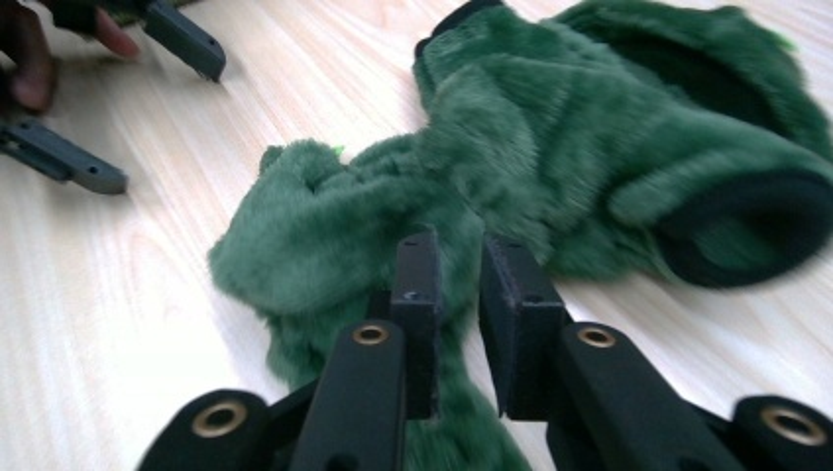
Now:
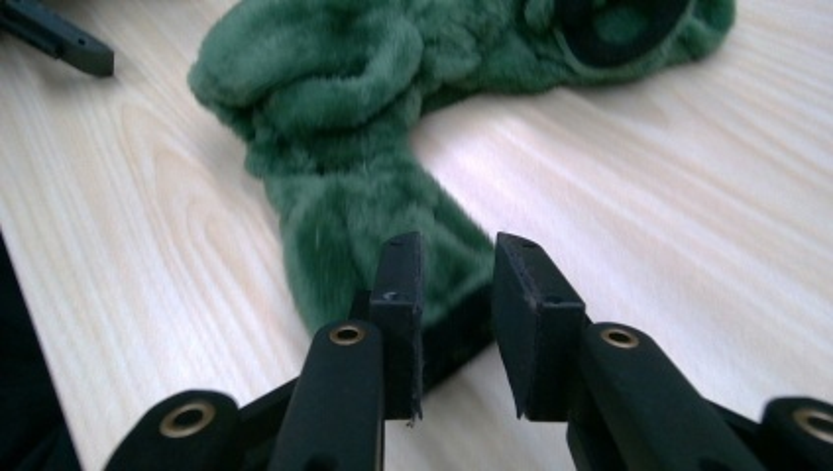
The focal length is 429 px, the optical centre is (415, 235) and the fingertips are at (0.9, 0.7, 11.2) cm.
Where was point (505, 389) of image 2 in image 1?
out of view
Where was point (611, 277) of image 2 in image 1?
out of view
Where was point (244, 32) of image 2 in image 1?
[281, 245]
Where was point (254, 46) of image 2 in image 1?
[292, 263]
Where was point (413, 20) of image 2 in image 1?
[479, 212]
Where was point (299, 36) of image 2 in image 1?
[347, 251]
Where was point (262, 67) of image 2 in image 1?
[300, 292]
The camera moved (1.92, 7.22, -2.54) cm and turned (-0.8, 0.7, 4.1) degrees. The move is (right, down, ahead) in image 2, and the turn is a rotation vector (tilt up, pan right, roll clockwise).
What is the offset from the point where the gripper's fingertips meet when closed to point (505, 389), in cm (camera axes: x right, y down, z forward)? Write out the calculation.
Same point in image 1: out of view, so can't triangulate
Depth by eye ≈ 13.1 cm
Right of the camera = (x - centre x) × depth / focal length = (505 - 415) × 13.1 / 429 = 2.7 cm
Down from the camera = (y - centre y) × depth / focal length = (389 - 235) × 13.1 / 429 = 4.7 cm
Offset = (right, down, depth) - fingertips = (2.7, 4.7, 13.1) - (0.9, 0.7, 11.2) = (1.8, 4.0, 1.9) cm
If I closed now, would that point be between the fingertips? no
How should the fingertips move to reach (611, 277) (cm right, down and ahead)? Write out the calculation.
Same point in image 1: out of view, so can't triangulate
Depth by eye ≈ 14.5 cm
Right of the camera = (x - centre x) × depth / focal length = (611 - 415) × 14.5 / 429 = 6.6 cm
Down from the camera = (y - centre y) × depth / focal length = (277 - 235) × 14.5 / 429 = 1.4 cm
Offset = (right, down, depth) - fingertips = (6.6, 1.4, 14.5) - (0.9, 0.7, 11.2) = (5.7, 0.7, 3.3) cm
If I closed now, would that point be between the fingertips? no
